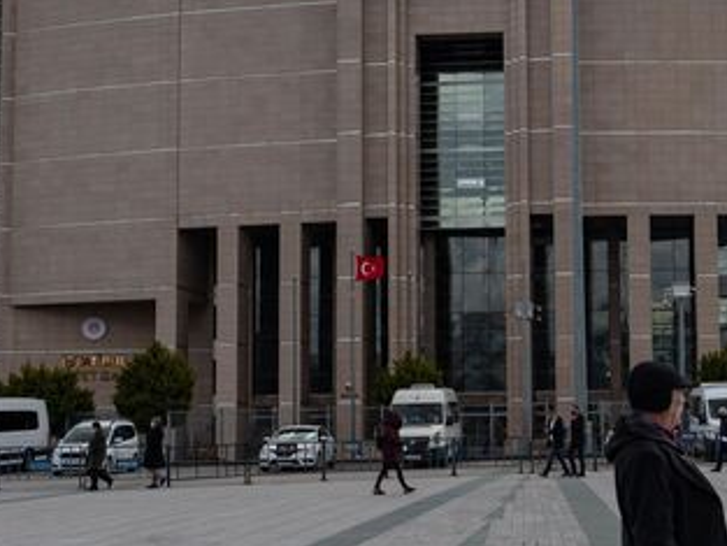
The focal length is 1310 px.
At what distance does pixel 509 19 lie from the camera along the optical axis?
59.4m

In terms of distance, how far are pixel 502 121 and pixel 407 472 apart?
2555 centimetres

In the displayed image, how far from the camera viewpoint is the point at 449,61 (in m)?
62.7

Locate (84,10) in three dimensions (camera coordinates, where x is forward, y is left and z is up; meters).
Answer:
(64.62, 12.99, 12.42)

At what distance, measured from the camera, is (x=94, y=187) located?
210 feet

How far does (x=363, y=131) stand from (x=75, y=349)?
18.1 m

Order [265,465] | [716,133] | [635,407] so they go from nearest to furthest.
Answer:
[635,407], [265,465], [716,133]

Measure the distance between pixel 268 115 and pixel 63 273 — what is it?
40.4ft

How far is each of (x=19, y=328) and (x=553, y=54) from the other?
28865mm

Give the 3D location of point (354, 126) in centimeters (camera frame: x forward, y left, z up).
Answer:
(5885, 34, 650)

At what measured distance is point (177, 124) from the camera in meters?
62.8

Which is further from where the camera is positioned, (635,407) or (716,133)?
(716,133)

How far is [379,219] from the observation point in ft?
197

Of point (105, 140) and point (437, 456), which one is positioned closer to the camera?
point (437, 456)

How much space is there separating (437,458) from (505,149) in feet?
70.6

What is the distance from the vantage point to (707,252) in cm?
5671

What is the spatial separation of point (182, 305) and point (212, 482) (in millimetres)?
26940

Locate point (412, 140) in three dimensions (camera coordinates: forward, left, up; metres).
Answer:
(59.74, -2.27, 6.01)

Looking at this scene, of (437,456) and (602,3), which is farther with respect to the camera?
(602,3)

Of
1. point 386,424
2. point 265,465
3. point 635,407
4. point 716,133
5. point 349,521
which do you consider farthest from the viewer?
point 716,133

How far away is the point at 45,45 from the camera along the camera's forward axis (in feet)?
215

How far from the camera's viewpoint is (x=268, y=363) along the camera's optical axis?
219 ft

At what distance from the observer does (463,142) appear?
202 ft
